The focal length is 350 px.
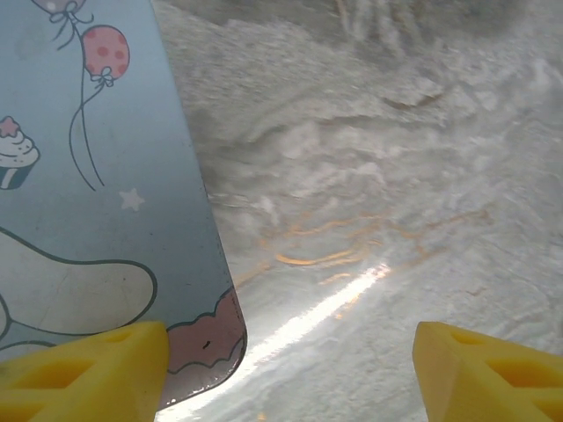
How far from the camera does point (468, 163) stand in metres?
0.209

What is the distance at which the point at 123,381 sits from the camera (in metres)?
0.070

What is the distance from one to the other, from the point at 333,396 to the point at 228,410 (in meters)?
0.060

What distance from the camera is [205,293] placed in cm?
9.5

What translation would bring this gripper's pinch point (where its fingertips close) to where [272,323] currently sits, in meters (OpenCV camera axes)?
(-0.008, 0.024, 0.089)

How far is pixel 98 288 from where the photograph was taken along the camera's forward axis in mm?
87

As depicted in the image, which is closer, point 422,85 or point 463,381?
point 463,381

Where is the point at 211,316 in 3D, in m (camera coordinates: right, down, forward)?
(-0.021, 0.029, 0.096)

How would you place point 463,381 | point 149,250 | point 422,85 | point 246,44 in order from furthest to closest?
point 422,85 > point 246,44 > point 149,250 > point 463,381

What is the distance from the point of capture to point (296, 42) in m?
0.175

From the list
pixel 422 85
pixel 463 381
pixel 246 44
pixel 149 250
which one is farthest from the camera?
pixel 422 85

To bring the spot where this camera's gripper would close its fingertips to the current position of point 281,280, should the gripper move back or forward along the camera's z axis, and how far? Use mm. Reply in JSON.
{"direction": "forward", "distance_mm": 89}

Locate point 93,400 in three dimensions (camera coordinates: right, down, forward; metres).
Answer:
(-0.034, 0.033, 0.060)

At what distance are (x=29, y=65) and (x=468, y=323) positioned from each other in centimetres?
24.7

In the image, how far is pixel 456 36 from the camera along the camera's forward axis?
20.1 centimetres

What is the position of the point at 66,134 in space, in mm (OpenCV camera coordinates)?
(-53, -19, 83)

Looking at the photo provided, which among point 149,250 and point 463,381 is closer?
point 463,381

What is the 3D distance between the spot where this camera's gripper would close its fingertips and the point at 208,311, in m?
0.024

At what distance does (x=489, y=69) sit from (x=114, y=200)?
22.4 centimetres

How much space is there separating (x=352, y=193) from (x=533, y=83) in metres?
0.145

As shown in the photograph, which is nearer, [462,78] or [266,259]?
[266,259]

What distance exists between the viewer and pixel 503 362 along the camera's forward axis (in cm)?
6.9

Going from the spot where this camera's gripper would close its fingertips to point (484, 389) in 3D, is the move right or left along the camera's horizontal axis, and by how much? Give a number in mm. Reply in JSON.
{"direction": "right", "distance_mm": 34}

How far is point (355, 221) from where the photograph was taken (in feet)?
0.626

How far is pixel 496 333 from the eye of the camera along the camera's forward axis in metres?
0.225

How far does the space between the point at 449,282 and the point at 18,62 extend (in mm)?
224

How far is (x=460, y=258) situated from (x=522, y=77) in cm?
12.1
